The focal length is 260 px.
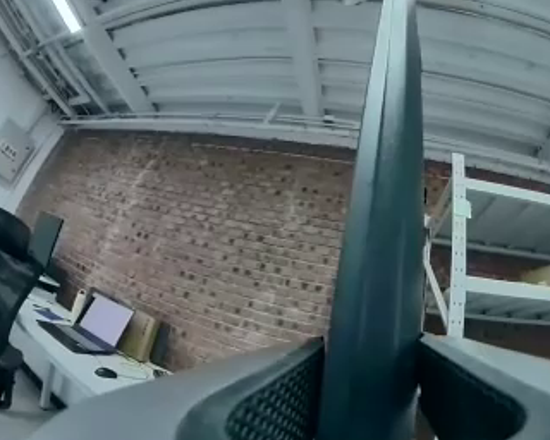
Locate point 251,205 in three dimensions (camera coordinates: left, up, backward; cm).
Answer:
(16.3, 10.2, -188.1)

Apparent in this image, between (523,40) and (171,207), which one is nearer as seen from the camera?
(523,40)

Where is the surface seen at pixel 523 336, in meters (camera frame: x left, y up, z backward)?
(-1.318, -0.695, -0.932)

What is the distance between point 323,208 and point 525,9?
1.636 metres

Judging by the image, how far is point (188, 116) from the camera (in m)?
2.455

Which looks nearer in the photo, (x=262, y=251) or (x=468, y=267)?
(x=468, y=267)

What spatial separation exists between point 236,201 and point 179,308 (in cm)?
80.5

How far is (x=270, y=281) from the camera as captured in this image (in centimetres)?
159.5

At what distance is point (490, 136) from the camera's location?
1.541m

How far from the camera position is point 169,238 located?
6.460ft

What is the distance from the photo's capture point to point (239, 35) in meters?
1.773

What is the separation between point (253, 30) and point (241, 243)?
4.949 ft

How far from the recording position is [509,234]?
99.9cm

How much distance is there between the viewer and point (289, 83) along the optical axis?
200.9cm

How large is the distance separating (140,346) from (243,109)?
6.843ft

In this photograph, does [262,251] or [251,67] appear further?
[251,67]

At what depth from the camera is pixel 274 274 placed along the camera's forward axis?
5.276 feet

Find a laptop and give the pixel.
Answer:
(100, 327)
